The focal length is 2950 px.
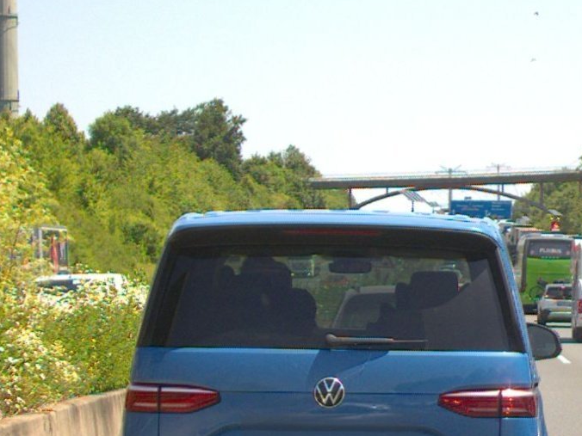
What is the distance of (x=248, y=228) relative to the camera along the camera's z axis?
12.4 meters

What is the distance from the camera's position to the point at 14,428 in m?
15.8

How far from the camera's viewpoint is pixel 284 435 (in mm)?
12247

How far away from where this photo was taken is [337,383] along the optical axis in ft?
40.5

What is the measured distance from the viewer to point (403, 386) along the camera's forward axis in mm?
12288

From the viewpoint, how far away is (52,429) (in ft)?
55.7

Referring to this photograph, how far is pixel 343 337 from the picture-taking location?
12.4 metres

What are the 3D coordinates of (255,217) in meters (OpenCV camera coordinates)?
(-0.16, 0.00, 13.17)

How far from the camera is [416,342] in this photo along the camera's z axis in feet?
40.2

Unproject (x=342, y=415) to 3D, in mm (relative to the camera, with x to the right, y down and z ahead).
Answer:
(214, 822, 12313)

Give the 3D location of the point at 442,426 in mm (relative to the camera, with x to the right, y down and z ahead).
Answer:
(634, 864, 12310)

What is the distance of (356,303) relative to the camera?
1239 cm
